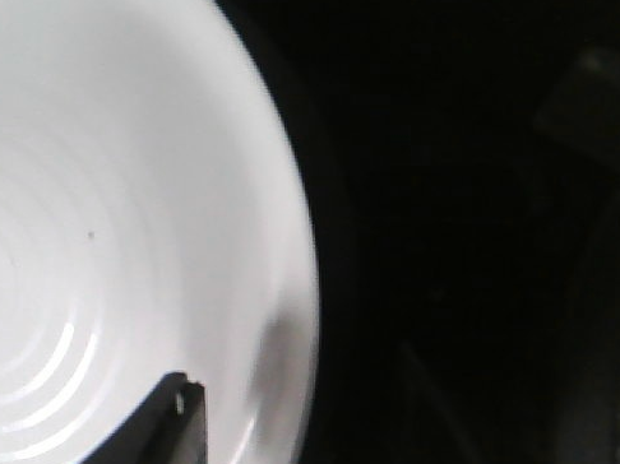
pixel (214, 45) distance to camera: 4.7 in.
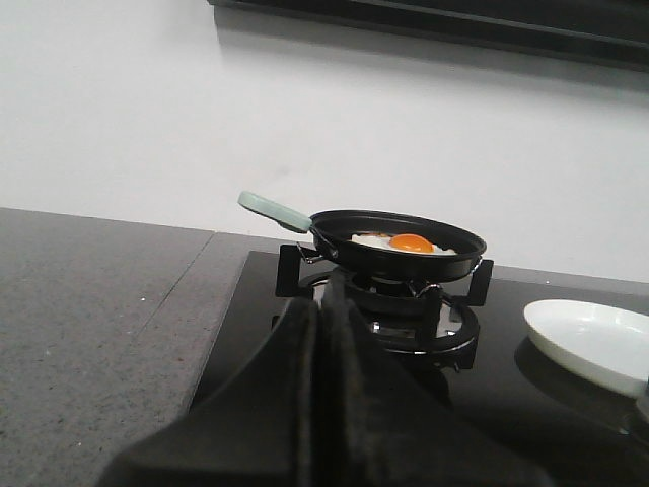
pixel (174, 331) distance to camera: 15.7 in.
